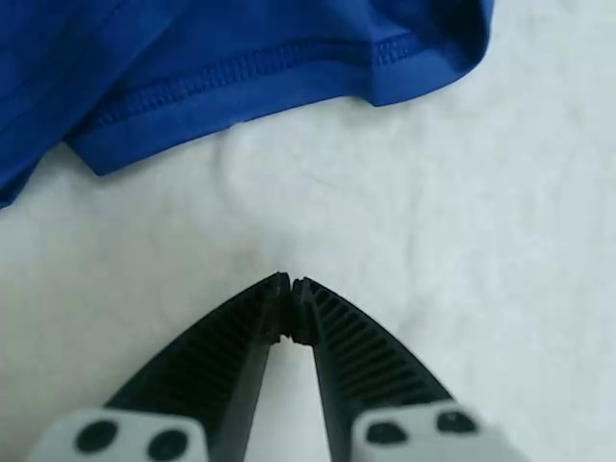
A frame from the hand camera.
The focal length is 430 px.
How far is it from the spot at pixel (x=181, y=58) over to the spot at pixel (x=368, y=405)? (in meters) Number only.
0.125
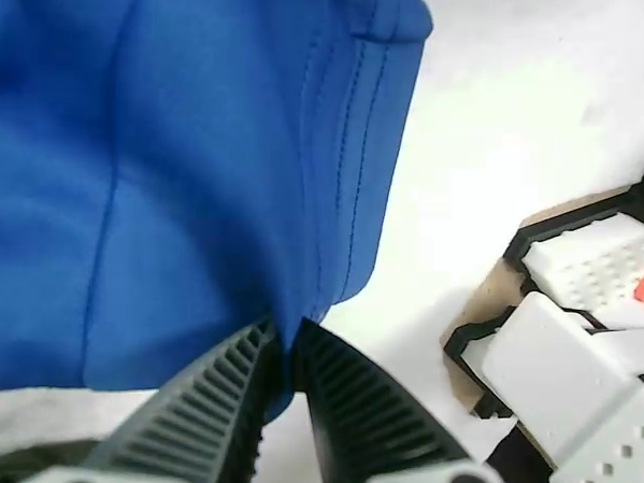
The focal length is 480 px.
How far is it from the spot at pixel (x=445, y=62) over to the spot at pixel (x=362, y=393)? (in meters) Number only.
0.102
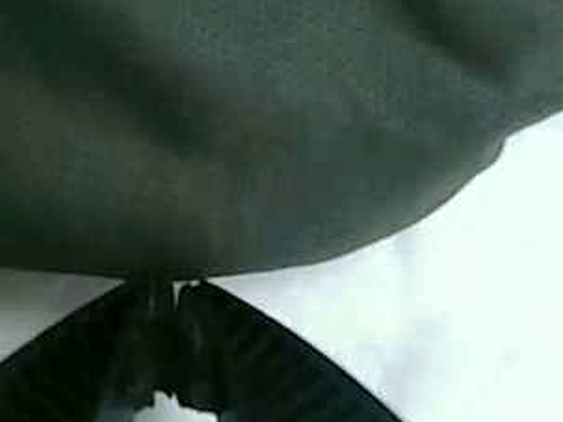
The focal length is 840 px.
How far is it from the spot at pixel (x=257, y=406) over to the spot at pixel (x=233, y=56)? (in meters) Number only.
0.050
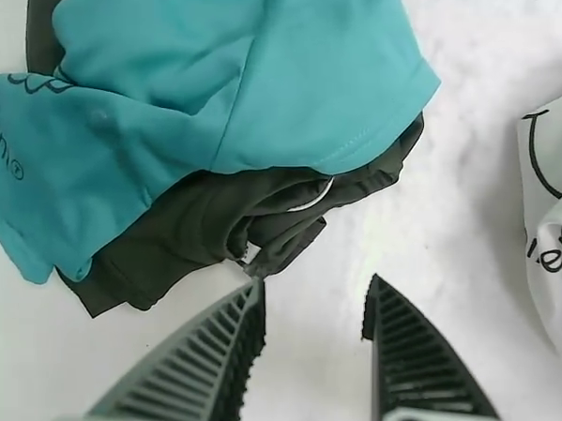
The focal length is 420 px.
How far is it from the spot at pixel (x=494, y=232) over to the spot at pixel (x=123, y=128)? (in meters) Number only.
0.202
